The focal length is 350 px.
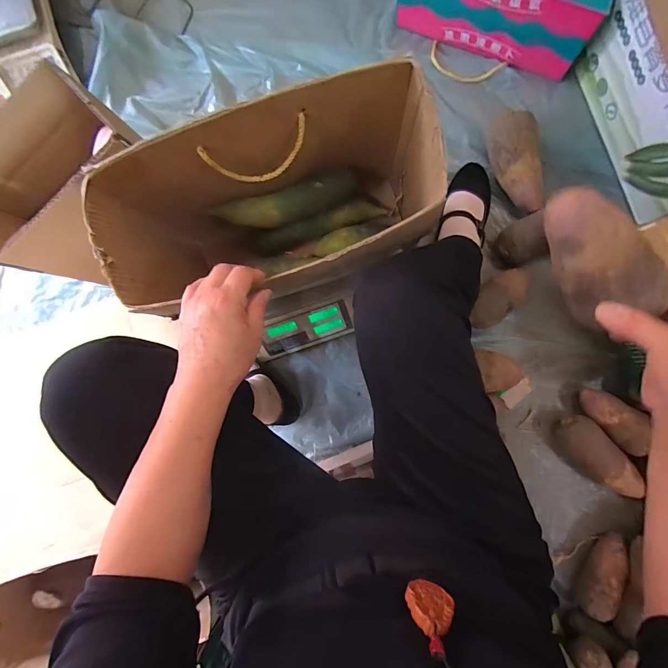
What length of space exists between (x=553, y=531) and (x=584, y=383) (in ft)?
1.020

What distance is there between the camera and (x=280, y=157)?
474mm

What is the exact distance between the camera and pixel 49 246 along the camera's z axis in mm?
545

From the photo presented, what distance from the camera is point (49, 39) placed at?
739 mm

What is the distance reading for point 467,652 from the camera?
20.4 centimetres

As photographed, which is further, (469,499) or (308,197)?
(308,197)

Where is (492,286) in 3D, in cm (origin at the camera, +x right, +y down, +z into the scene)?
(27.8, -7.9, 61.8)

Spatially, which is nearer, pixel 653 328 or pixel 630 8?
pixel 653 328

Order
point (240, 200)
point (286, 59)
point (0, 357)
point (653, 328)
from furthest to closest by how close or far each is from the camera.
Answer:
point (0, 357), point (286, 59), point (240, 200), point (653, 328)

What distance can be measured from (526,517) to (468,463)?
0.114 m

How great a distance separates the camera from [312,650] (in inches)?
8.02

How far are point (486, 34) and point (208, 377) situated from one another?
2.602ft

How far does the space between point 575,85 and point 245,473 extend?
35.65 inches

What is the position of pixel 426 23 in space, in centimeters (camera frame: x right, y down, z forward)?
(17.4, -57.9, 69.9)

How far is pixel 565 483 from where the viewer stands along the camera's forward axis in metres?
0.679

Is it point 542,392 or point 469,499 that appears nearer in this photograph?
point 469,499

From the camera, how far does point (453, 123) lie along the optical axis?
0.703m

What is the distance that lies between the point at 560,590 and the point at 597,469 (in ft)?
0.871

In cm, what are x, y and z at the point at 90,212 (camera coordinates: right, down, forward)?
(-24.8, -12.1, 37.5)

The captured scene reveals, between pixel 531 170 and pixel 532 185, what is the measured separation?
25 millimetres

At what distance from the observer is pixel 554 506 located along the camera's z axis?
0.682 meters

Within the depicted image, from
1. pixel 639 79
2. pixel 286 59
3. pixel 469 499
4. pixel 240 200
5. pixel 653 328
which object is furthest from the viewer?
pixel 286 59

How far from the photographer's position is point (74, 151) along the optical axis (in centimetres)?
66.3
